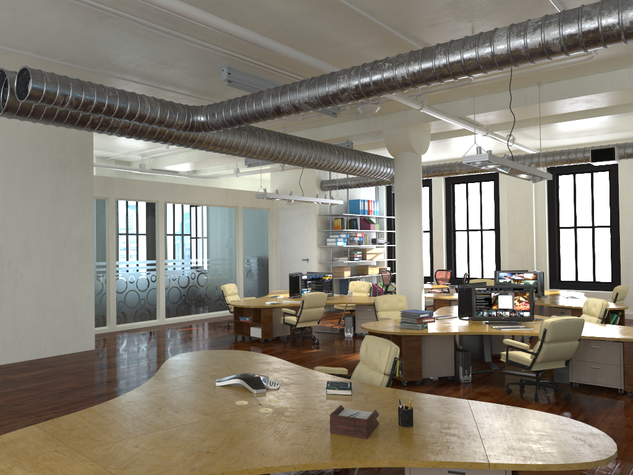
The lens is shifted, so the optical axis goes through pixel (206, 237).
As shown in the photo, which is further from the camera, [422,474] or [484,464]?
[422,474]

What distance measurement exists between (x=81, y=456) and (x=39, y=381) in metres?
5.12

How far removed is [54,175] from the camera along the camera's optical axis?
9.72m

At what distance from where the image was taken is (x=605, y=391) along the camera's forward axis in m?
6.96

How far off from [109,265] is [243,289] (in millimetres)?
4640

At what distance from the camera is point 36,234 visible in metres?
9.46

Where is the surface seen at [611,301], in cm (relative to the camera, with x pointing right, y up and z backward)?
(812, -129, -1102)

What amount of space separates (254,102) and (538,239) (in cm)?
1212

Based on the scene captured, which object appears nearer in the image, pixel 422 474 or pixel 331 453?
pixel 331 453

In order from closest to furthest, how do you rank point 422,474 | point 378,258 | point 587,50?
point 422,474, point 587,50, point 378,258

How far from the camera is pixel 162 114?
660 centimetres

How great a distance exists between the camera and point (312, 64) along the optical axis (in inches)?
254

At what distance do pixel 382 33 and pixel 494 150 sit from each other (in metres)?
10.1

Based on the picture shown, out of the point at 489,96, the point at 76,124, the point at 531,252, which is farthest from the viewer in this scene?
the point at 531,252

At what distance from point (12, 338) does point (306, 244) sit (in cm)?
919

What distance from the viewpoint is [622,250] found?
13.6 metres

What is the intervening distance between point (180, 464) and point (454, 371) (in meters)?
5.96

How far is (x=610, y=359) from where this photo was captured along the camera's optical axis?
22.6ft

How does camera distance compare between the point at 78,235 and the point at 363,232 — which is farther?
the point at 363,232

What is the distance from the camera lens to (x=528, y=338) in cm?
1073

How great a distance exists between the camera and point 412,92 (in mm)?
9170

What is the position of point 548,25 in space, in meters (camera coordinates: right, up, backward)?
(2.66, 1.66, -4.27)

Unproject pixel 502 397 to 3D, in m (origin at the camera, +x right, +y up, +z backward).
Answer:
(3.65, -1.97, -6.76)
